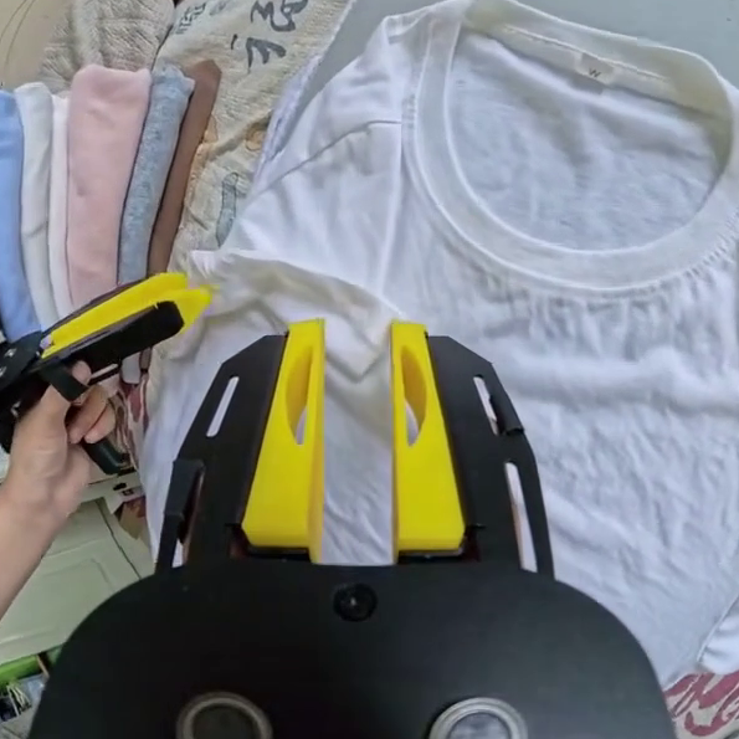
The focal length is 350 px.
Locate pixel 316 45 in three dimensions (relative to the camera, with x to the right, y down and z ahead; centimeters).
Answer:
(-4.6, -28.7, 22.4)

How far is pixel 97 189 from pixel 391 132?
0.29 m

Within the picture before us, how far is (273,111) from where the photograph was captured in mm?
255

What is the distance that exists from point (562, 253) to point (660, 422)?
9.5 centimetres

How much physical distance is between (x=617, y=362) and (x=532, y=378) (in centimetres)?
4.3

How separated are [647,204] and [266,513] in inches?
7.75

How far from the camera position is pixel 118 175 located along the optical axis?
258mm

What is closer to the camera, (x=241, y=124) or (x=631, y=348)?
(x=631, y=348)

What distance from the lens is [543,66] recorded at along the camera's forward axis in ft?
0.43

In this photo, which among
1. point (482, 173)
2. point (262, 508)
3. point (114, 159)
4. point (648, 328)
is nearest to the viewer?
point (262, 508)

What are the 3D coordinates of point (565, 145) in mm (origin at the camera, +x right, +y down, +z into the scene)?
(103, -111, 139)

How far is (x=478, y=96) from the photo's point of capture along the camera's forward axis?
0.15 metres

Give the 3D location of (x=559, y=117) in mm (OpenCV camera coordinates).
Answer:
(102, -128, 136)

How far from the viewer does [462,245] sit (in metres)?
0.17

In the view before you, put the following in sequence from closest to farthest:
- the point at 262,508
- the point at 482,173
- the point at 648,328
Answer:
the point at 262,508 → the point at 648,328 → the point at 482,173

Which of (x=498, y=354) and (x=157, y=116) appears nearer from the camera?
(x=498, y=354)

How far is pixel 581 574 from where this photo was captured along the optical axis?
15.1cm

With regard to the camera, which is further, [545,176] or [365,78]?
[365,78]

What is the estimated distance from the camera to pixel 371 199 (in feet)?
0.64

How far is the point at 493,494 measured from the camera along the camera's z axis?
6.8cm

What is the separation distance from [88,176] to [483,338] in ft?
1.25

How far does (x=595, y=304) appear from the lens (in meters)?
0.14

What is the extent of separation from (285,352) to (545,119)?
0.18 meters
